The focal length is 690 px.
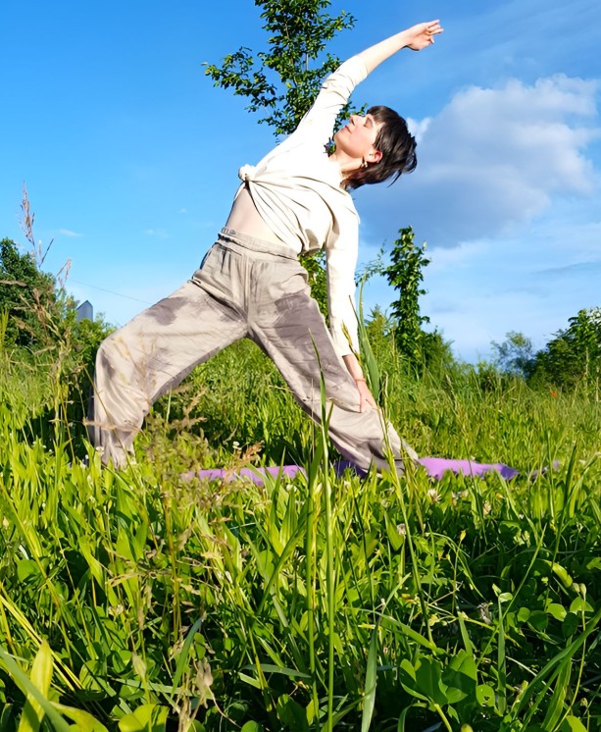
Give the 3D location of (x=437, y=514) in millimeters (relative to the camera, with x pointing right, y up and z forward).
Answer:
(440, -476, 2219)

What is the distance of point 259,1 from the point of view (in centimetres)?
1128

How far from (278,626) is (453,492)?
1376 mm

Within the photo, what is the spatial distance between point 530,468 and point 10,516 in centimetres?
194

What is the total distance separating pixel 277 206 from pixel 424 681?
2.66 m

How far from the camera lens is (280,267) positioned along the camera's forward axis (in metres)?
3.37

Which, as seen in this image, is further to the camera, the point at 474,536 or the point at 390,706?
the point at 474,536

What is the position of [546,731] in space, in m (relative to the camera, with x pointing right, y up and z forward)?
(0.38, -0.56, 1.06)

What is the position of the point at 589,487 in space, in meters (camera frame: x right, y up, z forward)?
(1.06, -0.44, 2.54)

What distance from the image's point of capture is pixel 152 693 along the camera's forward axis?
1337 mm

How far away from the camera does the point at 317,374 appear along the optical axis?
11.0ft

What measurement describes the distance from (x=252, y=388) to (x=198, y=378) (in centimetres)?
77

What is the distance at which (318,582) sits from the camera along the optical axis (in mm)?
1631

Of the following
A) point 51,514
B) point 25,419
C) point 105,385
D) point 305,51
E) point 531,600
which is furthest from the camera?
point 305,51

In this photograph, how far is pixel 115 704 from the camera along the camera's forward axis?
138 centimetres

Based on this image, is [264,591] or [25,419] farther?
[25,419]

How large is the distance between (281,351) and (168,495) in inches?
92.8

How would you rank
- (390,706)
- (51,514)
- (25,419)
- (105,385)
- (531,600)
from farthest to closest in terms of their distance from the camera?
(25,419) → (105,385) → (51,514) → (531,600) → (390,706)

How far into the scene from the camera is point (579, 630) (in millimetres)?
1593

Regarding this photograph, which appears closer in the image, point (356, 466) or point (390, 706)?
point (390, 706)

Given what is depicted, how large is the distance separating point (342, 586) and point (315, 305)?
2021mm

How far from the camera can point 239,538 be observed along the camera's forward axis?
1.92m

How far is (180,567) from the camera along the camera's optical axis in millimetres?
1528
